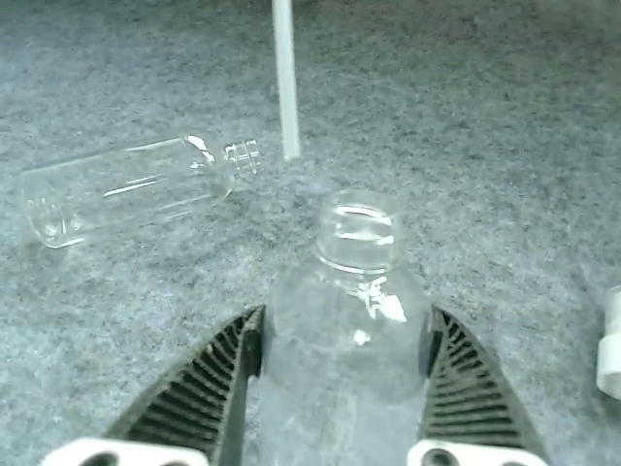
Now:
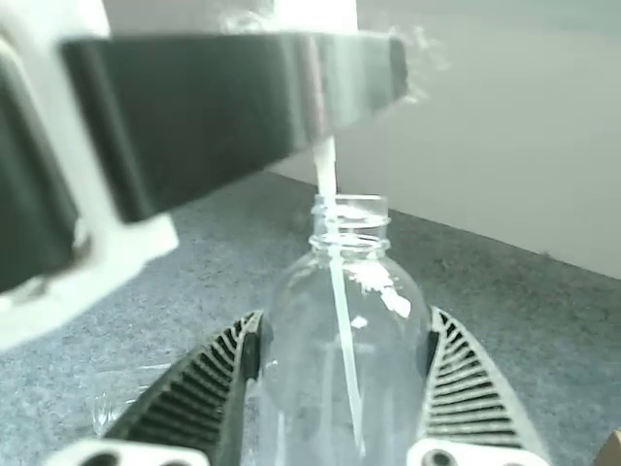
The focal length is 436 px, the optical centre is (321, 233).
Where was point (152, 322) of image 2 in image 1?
[106, 126]
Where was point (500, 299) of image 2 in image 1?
[549, 56]
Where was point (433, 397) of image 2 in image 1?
moved
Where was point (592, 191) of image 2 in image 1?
out of view
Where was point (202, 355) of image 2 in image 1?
on the gripper
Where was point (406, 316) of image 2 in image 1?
moved
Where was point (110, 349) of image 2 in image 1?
[57, 160]
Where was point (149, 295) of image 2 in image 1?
[99, 98]
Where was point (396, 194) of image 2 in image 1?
out of view
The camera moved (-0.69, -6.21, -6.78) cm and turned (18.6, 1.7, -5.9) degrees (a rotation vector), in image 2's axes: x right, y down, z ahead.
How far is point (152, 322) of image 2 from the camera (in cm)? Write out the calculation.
In image 1: (106, 126)
Lens distortion: small
Corrected for the turn = (106, 126) rotated by (-18.6, -1.7, 5.9) degrees = (102, 247)
Shift in y = 247 - 322 = -75 px
Pixels from centre = 247 - 233 = 14 px
Depth = (focal length * move down - pixels from centre * move ahead) / shift = (436 * (-6.21) - 14 * (-6.78)) / (-75) = (-2707.56 - (-94.92)) / (-75) = -2612.64 / (-75) = 34.8 cm
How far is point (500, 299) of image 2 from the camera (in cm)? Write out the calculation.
In image 1: (549, 56)
Lens distortion: small
Corrected for the turn = (549, 56) rotated by (-18.6, -1.7, 5.9) degrees = (528, 229)
Shift in y = 229 - 299 = -70 px
Pixels from centre = 229 - 233 = -4 px
Depth = (focal length * move down - pixels from centre * move ahead) / shift = (436 * (-6.21) - (-4) * (-6.78)) / (-70) = (-2707.56 - 27.12) / (-70) = -2734.68 / (-70) = 39.1 cm
